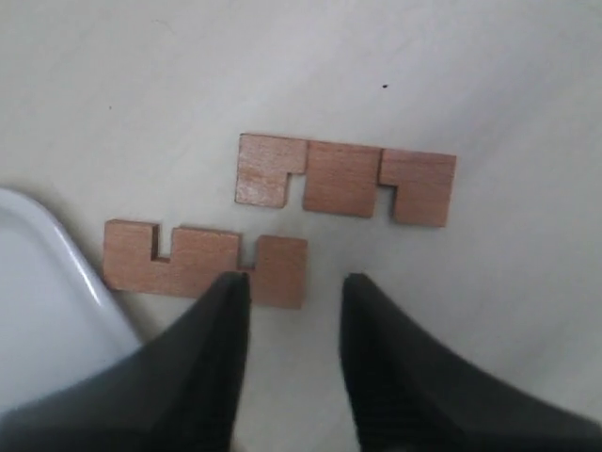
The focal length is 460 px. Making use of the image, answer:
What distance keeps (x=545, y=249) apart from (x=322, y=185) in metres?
0.08

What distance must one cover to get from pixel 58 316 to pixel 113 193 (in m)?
0.05

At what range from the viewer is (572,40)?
0.500ft

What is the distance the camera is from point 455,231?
0.16 meters

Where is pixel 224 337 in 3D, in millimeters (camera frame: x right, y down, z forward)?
(-14, 26, 89)

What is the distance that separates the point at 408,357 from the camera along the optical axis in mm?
77

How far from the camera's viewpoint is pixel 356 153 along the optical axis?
0.528 ft

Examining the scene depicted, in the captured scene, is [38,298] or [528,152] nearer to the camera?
[528,152]

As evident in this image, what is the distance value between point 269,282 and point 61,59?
0.363 feet

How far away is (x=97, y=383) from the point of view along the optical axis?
0.07m

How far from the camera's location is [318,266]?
0.17m

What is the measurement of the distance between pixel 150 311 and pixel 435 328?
4.20 inches

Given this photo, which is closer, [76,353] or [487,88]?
[487,88]

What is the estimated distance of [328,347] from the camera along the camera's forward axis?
173 millimetres

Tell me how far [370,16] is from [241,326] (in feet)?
0.36

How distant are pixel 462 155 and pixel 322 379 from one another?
96 millimetres

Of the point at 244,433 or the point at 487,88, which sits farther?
the point at 244,433

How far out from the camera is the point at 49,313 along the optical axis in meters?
0.18

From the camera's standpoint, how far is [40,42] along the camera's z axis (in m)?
0.17

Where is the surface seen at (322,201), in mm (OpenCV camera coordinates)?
(8, -1, 164)

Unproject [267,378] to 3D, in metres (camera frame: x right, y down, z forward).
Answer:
(-0.012, 0.066, 0.177)
